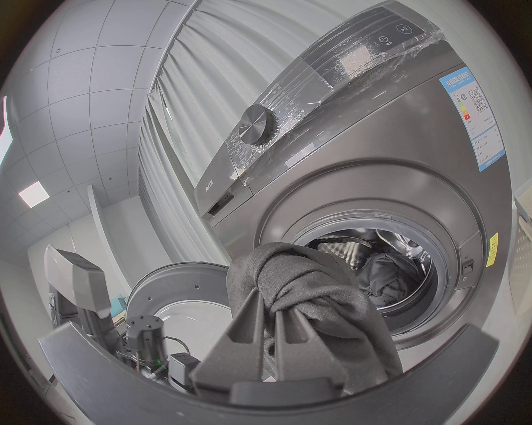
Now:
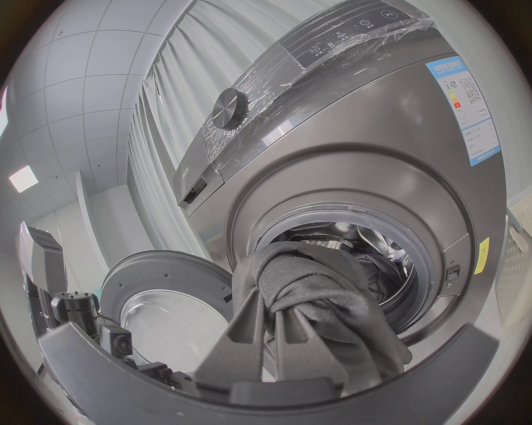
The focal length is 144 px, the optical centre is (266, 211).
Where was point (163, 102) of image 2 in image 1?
[171, 114]
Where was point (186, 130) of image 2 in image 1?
[198, 141]
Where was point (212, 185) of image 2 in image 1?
[240, 197]
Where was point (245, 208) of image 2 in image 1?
[274, 218]
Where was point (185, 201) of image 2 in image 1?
[210, 213]
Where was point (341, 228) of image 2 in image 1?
[360, 230]
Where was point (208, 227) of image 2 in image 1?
[234, 237]
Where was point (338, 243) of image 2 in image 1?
[356, 244]
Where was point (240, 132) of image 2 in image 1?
[270, 147]
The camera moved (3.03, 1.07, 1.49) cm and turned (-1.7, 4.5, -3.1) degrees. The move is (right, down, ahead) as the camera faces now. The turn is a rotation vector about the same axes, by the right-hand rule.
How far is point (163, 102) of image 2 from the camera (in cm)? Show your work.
Same point in image 1: (171, 114)
Lens distortion: too large to triangulate
Depth ≈ 110.0 cm
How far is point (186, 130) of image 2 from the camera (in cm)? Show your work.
Same point in image 1: (198, 141)
Lens distortion: too large to triangulate
Depth ≈ 103.6 cm
